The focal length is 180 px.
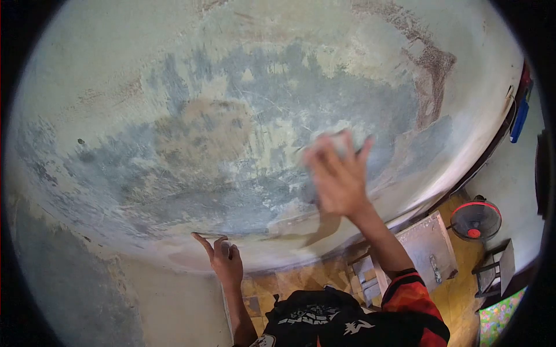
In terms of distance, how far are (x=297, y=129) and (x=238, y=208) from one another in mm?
208

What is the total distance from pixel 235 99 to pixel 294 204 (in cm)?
27.3

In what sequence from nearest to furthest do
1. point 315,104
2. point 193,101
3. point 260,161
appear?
point 193,101 → point 315,104 → point 260,161

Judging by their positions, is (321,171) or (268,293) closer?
(321,171)

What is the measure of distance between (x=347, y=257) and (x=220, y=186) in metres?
1.488

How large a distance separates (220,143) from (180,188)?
11.7 cm

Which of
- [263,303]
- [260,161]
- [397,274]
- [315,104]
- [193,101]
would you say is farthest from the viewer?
[263,303]

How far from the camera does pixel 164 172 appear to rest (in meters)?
0.212

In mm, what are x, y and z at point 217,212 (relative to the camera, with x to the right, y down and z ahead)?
(-123, 78, 343)

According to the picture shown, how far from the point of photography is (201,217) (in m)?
0.345

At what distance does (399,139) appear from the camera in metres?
0.265

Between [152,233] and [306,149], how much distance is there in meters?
0.460

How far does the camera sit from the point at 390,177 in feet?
1.292

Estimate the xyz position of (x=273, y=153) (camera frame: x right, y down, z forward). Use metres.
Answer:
(-0.007, -0.028, 0.234)

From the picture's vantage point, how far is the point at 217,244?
419mm

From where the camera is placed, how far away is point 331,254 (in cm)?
139.3

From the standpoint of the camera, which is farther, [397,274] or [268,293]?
[268,293]

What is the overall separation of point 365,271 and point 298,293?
0.550 m

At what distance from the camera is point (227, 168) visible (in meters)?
0.238

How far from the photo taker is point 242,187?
282 millimetres

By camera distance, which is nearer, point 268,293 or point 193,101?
point 193,101

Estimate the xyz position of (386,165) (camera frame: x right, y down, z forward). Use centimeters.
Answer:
(23.5, -1.9, 33.6)

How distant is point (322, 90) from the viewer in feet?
0.546
